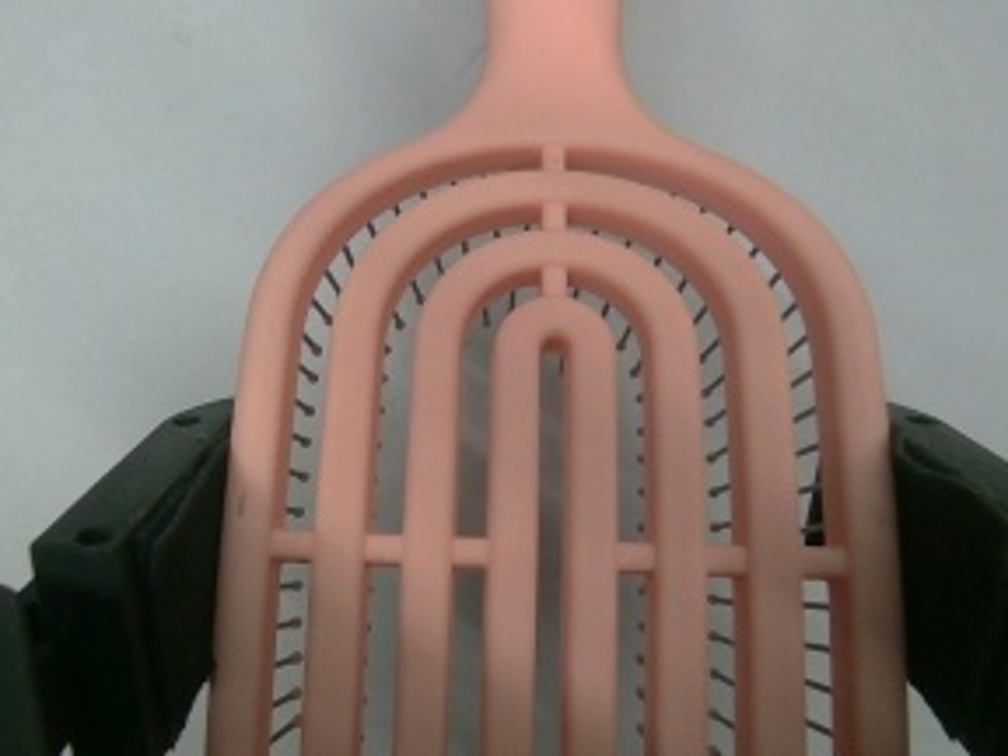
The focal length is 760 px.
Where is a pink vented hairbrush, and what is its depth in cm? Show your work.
Position in the image: (694, 610)
Opposite edges: (239, 420), (887, 420)
Size in the image = 887 − 239 = 648 px
Real size ≈ 6.4 cm
Distance = focal length × real size ÷ size in the image = 760 × 6.4 ÷ 648 = 7.5 cm
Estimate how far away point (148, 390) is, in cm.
14.7
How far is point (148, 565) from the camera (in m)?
0.064
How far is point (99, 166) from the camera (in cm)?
15.5
